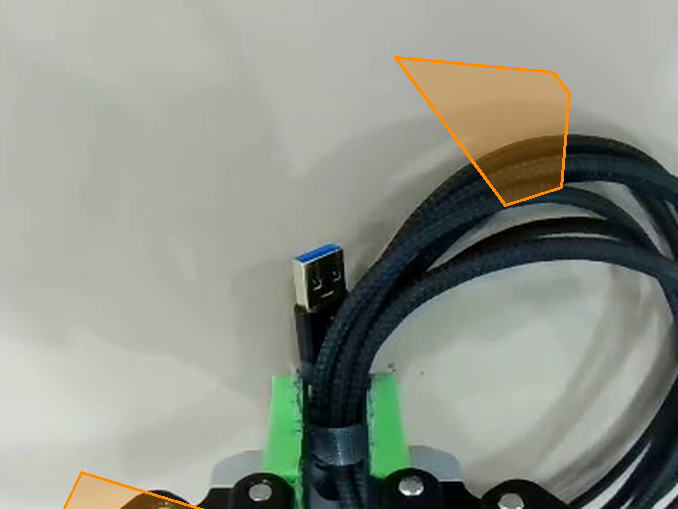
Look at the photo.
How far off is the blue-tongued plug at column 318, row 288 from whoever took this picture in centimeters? That's 14.9 centimetres.
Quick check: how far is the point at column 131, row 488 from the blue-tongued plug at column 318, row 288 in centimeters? My estimate is 8.7 centimetres.
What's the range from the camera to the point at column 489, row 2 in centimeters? 13.7 centimetres.
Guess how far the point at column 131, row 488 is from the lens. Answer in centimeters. I'd say 17.1 centimetres.
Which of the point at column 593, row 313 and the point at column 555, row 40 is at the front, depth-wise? The closer one is the point at column 555, row 40.
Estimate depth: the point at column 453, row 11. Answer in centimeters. Close to 13.6 centimetres.
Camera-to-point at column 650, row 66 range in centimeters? The point at column 650, row 66 sits about 14.7 centimetres away.
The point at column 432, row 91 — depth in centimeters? I'd estimate 14.3 centimetres.
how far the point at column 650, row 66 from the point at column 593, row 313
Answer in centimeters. Somewhere around 7.2 centimetres.
